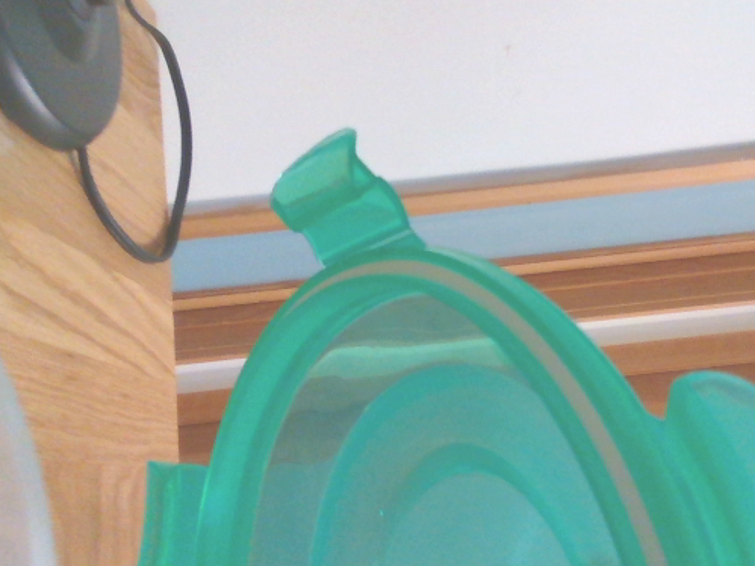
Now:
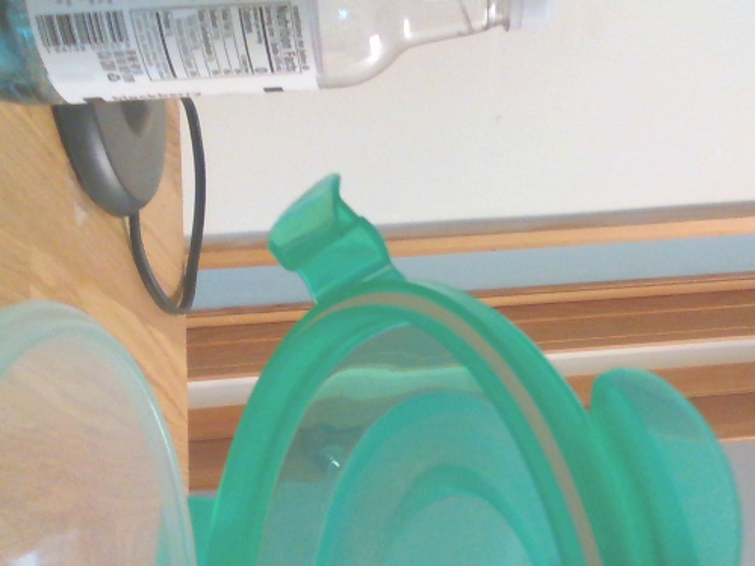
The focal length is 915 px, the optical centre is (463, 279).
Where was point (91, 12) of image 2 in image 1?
out of view
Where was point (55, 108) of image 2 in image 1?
out of view
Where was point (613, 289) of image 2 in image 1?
[675, 249]
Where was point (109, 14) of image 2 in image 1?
out of view
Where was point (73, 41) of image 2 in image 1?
out of view
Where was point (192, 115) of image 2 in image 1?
[170, 55]
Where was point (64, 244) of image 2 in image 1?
out of view
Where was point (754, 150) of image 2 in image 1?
out of view
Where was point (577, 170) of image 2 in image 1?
[606, 107]
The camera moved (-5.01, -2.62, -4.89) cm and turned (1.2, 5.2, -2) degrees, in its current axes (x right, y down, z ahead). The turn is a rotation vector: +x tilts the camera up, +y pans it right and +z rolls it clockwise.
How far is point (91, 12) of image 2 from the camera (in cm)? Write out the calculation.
Match in image 1: out of view, so can't triangulate
Depth ~ 28.5 cm
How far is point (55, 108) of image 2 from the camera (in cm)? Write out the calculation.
Match in image 1: out of view, so can't triangulate
Depth ~ 38.6 cm
